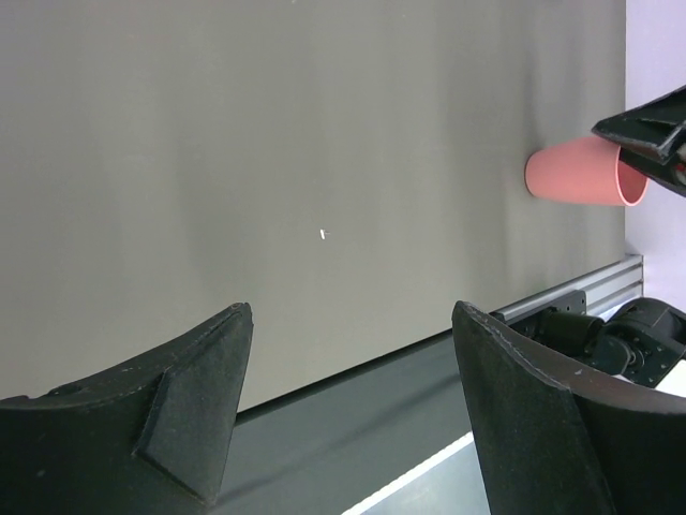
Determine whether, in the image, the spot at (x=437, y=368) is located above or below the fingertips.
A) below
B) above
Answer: A
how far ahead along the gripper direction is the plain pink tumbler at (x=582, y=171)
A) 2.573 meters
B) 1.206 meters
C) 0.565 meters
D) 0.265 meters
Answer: D
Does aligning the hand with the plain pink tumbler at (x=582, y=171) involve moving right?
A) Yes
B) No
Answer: A
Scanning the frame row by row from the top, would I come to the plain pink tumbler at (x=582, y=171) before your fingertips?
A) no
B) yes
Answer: B
